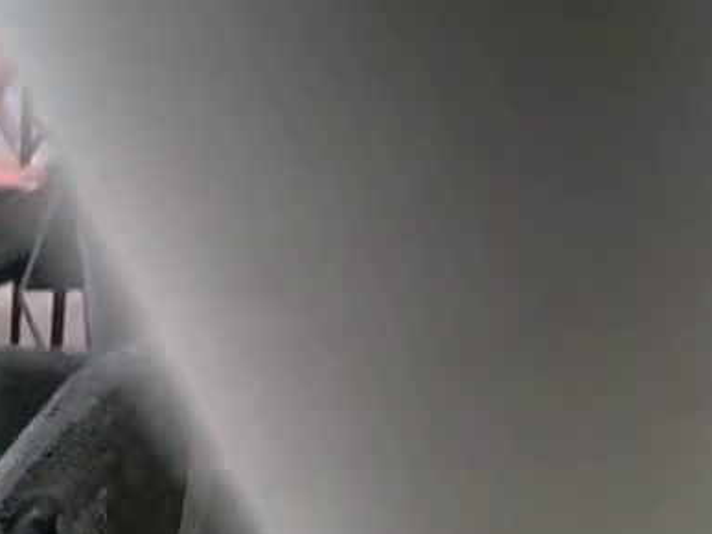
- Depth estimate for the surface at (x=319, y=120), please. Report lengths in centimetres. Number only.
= 4.4
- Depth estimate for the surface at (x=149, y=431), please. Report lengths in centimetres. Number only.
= 7.0
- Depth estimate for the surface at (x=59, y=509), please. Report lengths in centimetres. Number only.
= 6.4
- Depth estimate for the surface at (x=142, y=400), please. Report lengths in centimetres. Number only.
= 7.0
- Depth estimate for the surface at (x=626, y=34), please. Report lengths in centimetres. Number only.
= 3.9
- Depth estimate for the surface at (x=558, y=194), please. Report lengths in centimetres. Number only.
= 4.3
